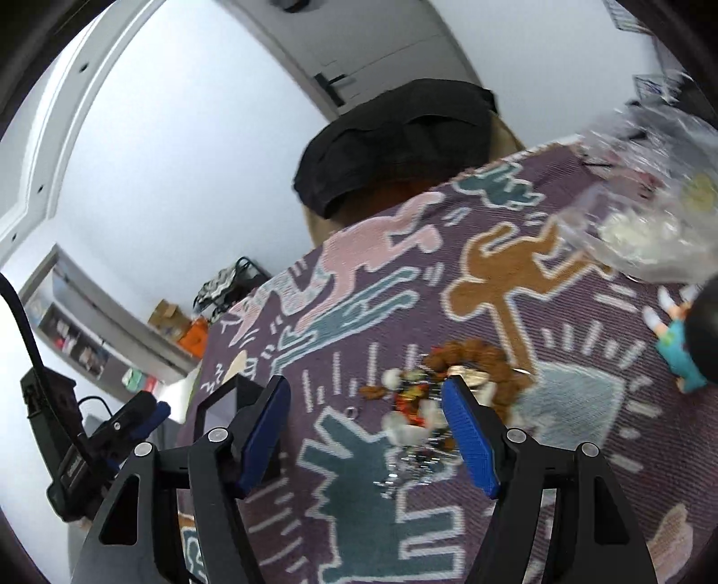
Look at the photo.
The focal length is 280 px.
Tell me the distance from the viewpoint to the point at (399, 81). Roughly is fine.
110 centimeters

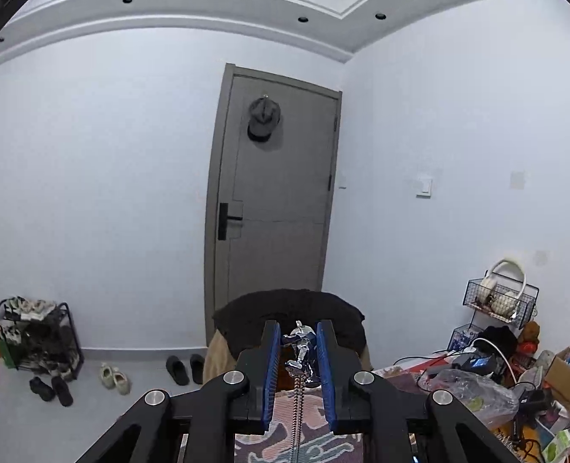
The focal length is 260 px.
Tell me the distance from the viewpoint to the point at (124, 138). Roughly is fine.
130 centimeters

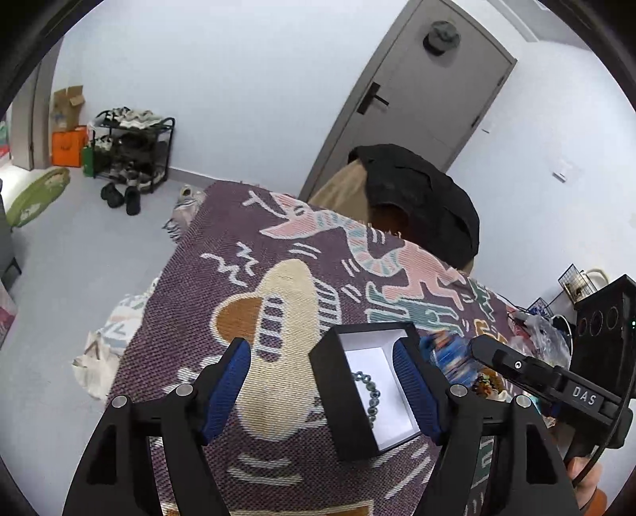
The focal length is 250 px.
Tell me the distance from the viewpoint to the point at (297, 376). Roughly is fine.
22 centimeters

